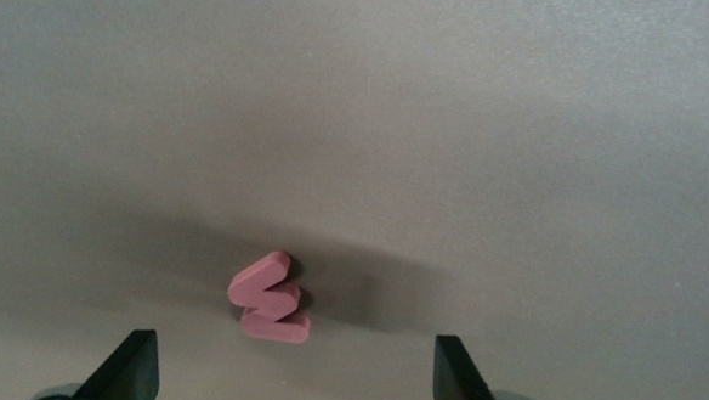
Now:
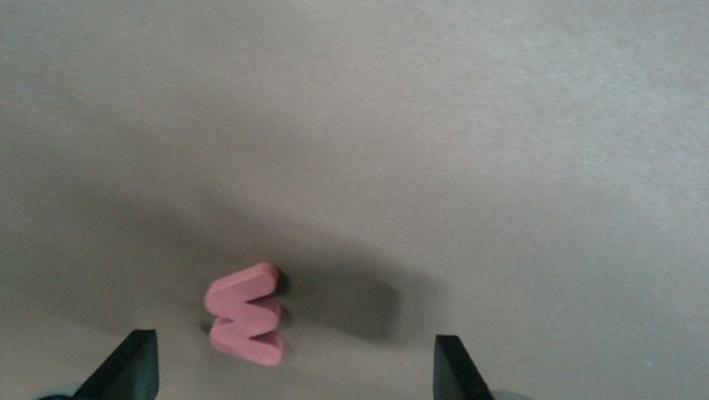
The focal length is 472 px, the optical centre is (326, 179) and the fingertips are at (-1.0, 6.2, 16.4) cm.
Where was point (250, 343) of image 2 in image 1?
[277, 326]
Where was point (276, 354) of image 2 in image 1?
[303, 332]
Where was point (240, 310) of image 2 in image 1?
[261, 298]
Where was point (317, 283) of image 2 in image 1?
[331, 268]
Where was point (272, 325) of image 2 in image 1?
[292, 308]
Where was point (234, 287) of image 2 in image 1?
[252, 277]
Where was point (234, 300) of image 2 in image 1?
[254, 290]
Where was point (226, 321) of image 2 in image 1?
[251, 309]
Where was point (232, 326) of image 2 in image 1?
[256, 313]
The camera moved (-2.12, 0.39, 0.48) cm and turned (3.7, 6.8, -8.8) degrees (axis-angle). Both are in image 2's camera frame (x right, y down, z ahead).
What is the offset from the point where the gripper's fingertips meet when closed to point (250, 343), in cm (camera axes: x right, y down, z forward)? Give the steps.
Match in image 1: (277, 326)
Lens distortion: small
With the camera's turn undone = (277, 326) rotated by (-3.7, -6.8, 8.8) degrees = (192, 350)
Parallax in x = 192 - 250 = -58 px
Pixels from centre = 192 - 326 = -134 px
Depth = (focal length * move right - pixels from centre * move ahead) / parallax = (472 * (-2.12) - (-134) * 0.48) / (-58) = (-1000.64 - (-64.32)) / (-58) = -936.32 / (-58) = 16.1 cm
Right of the camera = (x - centre x) * depth / focal length = (250 - 326) * 16.1 / 472 = -2.6 cm
Down from the camera = (y - centre y) * depth / focal length = (343 - 179) * 16.1 / 472 = 5.6 cm
Offset = (right, down, depth) - fingertips = (-2.6, 5.6, 16.1) - (-1.0, 6.2, 16.4) = (-1.6, -0.6, -0.3) cm
Between the fingers? yes
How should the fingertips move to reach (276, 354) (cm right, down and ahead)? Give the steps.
Match in image 1: (303, 332)
Lens distortion: small
With the camera's turn undone = (303, 332) rotated by (-3.7, -6.8, 8.8) degrees = (219, 359)
Parallax in x = 219 - 276 = -57 px
Pixels from centre = 219 - 326 = -107 px
Depth = (focal length * move right - pixels from centre * move ahead) / parallax = (472 * (-2.12) - (-107) * 0.48) / (-57) = (-1000.64 - (-51.36)) / (-57) = -949.28 / (-57) = 16.7 cm
Right of the camera = (x - centre x) * depth / focal length = (276 - 326) * 16.7 / 472 = -1.8 cm
Down from the camera = (y - centre y) * depth / focal length = (354 - 179) * 16.7 / 472 = 6.2 cm
Offset = (right, down, depth) - fingertips = (-1.8, 6.2, 16.7) - (-1.0, 6.2, 16.4) = (-0.8, 0.0, 0.3) cm
Between the fingers? yes
